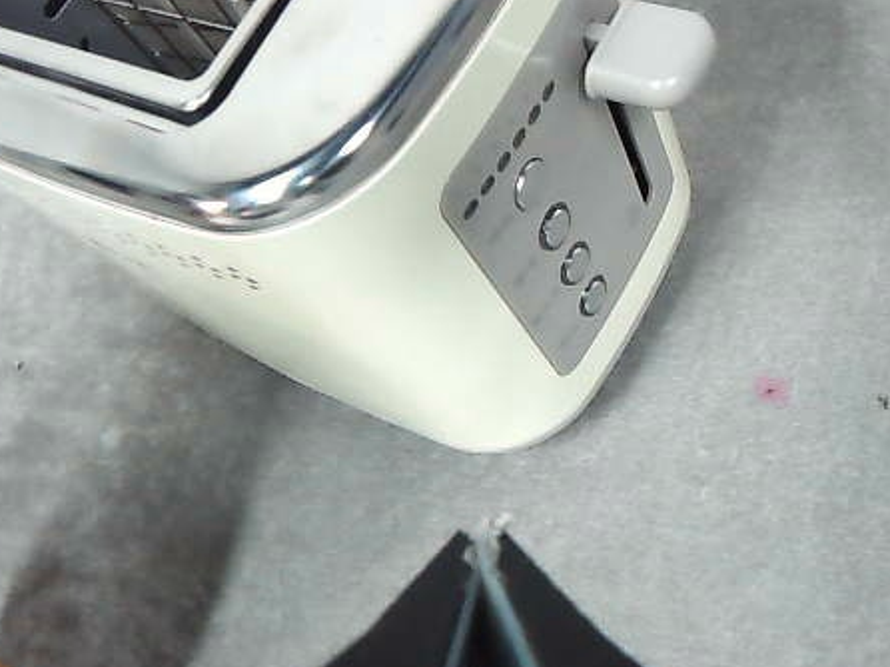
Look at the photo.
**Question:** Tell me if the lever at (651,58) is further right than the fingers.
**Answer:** Yes.

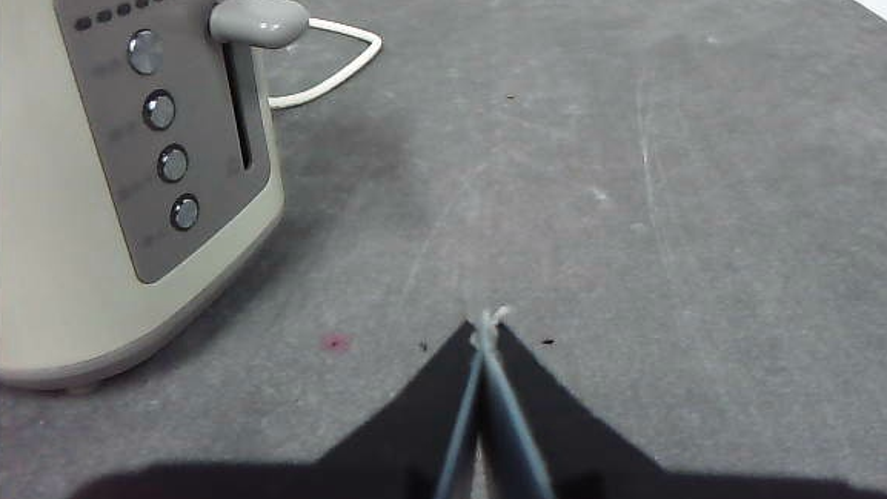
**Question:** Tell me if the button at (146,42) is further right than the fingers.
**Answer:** No.

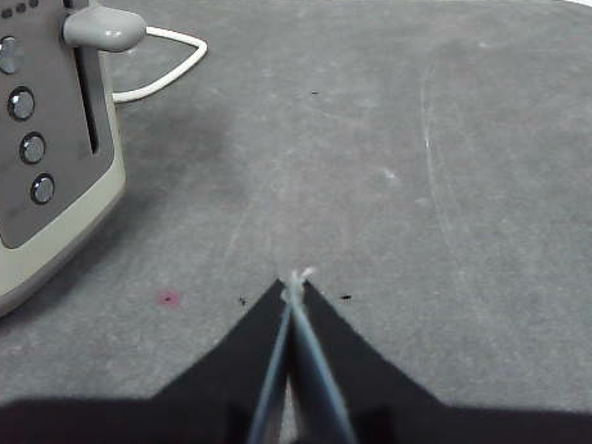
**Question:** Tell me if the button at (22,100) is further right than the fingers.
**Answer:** No.

